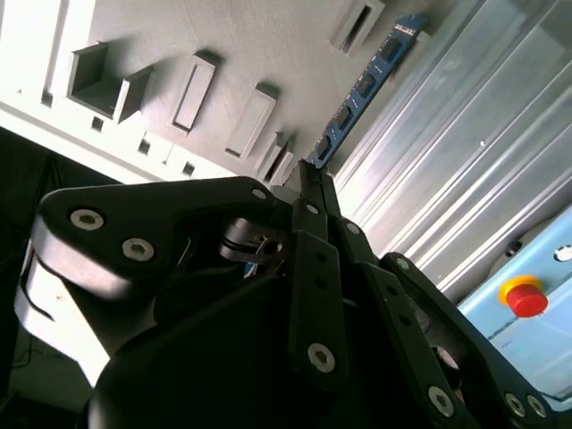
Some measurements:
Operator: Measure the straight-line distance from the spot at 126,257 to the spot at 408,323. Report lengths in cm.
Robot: 6.7 centimetres
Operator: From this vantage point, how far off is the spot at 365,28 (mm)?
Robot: 213 millimetres
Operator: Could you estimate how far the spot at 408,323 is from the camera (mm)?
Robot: 87 millimetres
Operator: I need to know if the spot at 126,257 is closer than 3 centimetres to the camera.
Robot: No
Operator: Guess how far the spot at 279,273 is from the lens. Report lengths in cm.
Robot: 9.7 centimetres
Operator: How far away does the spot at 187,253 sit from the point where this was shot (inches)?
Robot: 4.0 inches
